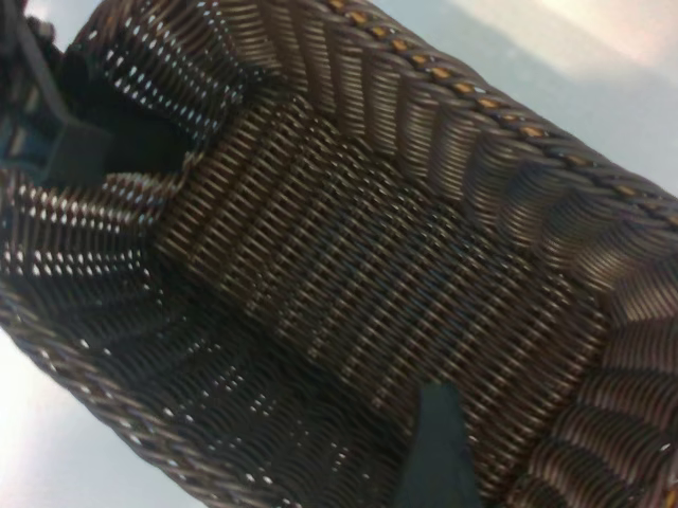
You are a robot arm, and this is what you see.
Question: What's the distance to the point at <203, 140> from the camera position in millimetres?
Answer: 300

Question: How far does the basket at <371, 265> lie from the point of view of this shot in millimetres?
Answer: 283

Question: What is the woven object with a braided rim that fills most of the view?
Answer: It is a woven basket.

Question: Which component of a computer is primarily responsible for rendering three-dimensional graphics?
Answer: The graphics processing unit

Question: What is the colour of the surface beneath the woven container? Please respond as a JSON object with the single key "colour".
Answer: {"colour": "white"}

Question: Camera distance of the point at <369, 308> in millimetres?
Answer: 279

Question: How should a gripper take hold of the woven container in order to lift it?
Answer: It should grip the braided rim firmly but gently and keep the container level while lifting.

